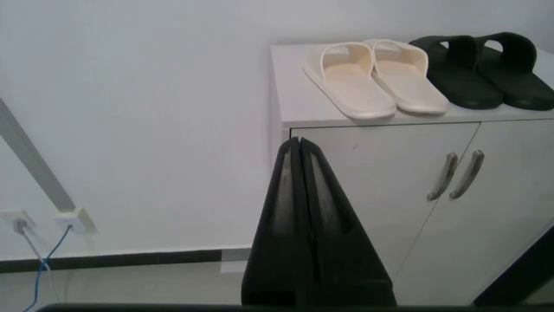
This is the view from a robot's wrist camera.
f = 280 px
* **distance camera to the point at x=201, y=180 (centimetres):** 70
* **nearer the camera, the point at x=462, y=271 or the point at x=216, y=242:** point at x=462, y=271
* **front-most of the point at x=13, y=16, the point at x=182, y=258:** point at x=13, y=16
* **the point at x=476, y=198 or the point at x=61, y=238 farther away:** point at x=61, y=238
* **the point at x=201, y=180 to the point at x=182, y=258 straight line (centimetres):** 34
